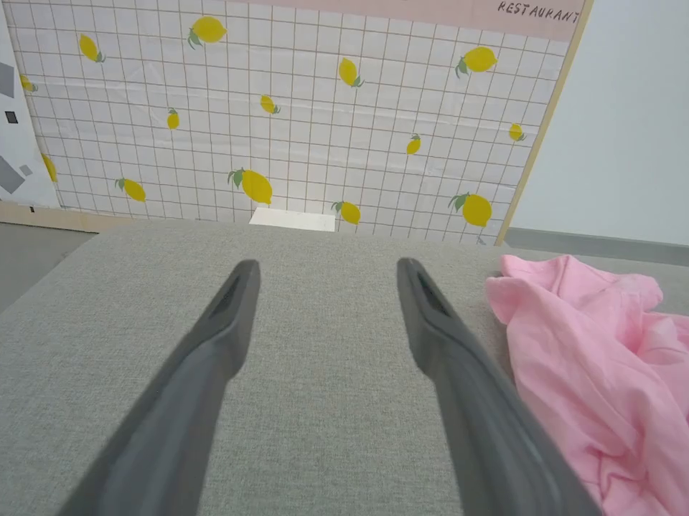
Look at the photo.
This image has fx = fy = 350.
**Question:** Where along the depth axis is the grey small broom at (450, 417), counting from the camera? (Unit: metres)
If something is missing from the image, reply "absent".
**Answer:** absent

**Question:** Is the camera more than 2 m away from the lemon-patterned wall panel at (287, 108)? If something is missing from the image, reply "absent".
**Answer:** nope

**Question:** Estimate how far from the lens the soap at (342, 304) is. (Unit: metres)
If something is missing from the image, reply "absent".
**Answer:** absent

